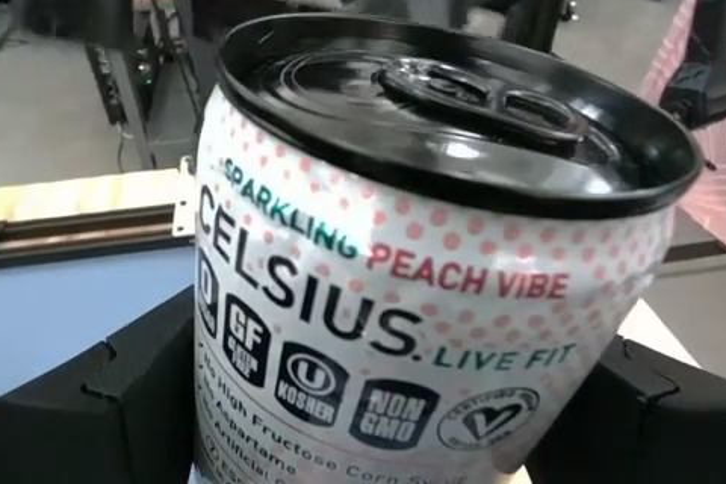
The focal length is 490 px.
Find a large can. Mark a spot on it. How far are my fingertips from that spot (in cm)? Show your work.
Where the fingertips would meet: pixel (348, 303), depth ≈ 11.0 cm
Large can: pixel (443, 182), depth ≈ 4.6 cm
Ahead = object depth - fingertip depth = 4.6 - 11.0 = -6.4 cm
Right of the fingertips ≈ 0.3 cm
Down from the fingertips ≈ -2.2 cm
Distance = √(ahead² + right² + down²) = √((-6.4)² + 0.3² + (-2.2)²) = 6.8 cm
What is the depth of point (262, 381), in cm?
6.3
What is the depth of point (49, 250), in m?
0.651
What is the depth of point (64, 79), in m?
3.041
